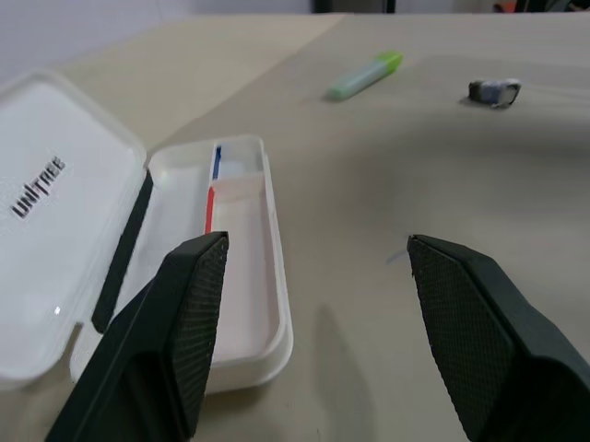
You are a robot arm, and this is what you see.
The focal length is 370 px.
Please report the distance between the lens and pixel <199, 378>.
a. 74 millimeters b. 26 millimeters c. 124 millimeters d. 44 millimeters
a
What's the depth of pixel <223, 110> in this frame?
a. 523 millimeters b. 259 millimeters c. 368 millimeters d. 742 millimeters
c
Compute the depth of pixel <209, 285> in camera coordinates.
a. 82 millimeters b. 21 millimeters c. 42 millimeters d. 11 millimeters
a
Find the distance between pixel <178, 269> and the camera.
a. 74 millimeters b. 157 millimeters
a
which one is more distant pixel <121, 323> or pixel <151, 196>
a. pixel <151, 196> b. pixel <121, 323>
a
